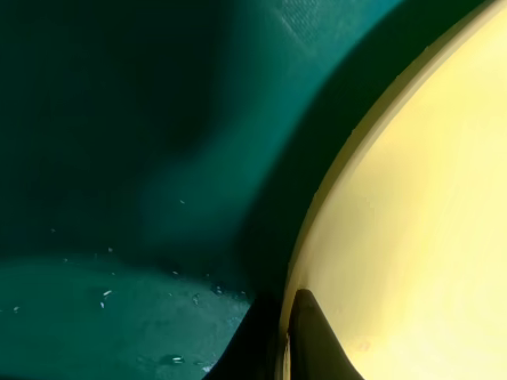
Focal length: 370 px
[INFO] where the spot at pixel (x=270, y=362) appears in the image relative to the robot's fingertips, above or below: Below
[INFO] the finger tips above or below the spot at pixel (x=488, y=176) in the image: Below
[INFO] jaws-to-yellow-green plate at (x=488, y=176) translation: Right: 54 mm; up: 30 mm; forward: 15 mm
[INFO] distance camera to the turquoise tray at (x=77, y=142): 73 mm
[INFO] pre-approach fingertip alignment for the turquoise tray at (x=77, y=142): Left: 40 mm; up: 46 mm
